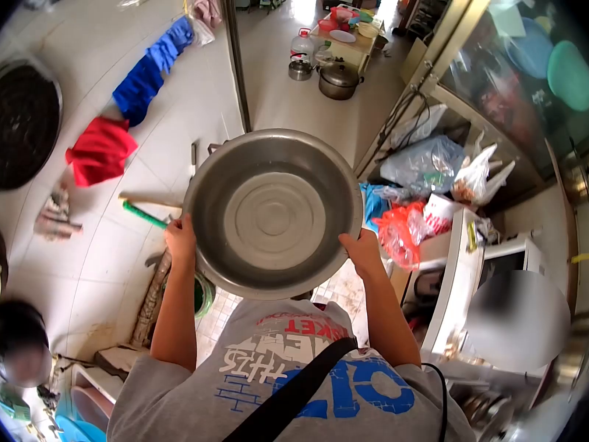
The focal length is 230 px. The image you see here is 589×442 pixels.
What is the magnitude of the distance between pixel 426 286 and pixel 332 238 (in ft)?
2.396

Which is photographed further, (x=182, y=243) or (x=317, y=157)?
(x=317, y=157)

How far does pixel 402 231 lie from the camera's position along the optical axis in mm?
1183

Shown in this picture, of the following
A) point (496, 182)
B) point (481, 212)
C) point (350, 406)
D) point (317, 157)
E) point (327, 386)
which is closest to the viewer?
point (350, 406)

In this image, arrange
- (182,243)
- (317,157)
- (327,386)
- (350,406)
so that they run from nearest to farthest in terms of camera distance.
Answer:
1. (350,406)
2. (327,386)
3. (182,243)
4. (317,157)

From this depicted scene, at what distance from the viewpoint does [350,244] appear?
1.464ft

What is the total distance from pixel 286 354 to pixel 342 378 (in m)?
0.091

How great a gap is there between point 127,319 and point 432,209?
1675 millimetres

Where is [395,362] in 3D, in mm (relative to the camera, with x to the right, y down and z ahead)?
(194, 267, 337)

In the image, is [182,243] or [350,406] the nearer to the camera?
[350,406]

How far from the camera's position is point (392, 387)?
0.662 feet

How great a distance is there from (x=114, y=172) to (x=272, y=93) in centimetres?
161.7

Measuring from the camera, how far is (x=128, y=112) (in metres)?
0.483

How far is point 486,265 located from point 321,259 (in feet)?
2.519

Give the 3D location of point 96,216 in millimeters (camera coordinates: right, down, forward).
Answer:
(-649, -19, 531)

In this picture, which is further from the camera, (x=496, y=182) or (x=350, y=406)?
(x=496, y=182)

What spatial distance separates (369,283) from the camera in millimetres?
417

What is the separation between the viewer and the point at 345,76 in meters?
1.591

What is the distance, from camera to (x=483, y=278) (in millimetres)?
671

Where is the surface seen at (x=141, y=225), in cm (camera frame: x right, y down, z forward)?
(-65.4, 1.6, 81.6)

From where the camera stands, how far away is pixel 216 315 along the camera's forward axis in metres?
1.273

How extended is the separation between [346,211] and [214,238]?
13.09 inches

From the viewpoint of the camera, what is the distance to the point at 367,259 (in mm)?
419
